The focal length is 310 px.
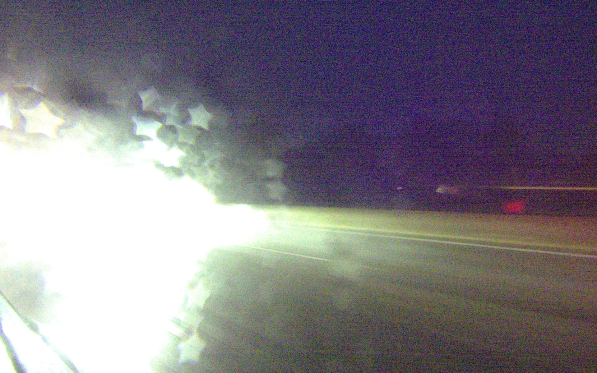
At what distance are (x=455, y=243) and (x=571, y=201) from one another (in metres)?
35.2

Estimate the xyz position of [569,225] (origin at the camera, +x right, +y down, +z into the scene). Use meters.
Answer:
(7.18, 1.01, 8.07)

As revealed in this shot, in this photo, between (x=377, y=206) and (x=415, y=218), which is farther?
(x=377, y=206)

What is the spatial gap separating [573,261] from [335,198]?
791cm

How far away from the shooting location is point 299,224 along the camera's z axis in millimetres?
13737

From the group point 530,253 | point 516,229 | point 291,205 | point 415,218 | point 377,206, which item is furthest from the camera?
point 291,205

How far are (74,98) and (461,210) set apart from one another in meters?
10.6

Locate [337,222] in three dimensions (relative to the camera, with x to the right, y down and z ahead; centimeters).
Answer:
(177, 147, 1263)

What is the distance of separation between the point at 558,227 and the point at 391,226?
4.58 metres

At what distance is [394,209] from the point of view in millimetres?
11250

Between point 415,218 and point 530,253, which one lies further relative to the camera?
point 415,218

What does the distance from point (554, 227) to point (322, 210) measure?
759 cm

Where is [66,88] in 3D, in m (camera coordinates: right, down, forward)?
(-0.89, -0.37, 1.22)

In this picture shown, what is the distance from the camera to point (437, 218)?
10.2 meters

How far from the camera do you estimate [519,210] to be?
29.2 ft

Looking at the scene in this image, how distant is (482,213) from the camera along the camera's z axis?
9.37m

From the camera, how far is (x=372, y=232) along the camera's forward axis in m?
10.5

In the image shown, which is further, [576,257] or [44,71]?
[576,257]

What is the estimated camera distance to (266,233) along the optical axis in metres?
15.2

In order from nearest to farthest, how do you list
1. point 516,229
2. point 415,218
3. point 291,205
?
point 516,229, point 415,218, point 291,205

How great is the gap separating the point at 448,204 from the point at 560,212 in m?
2.78

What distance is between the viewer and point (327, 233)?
11.3m

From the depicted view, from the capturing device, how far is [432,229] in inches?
403
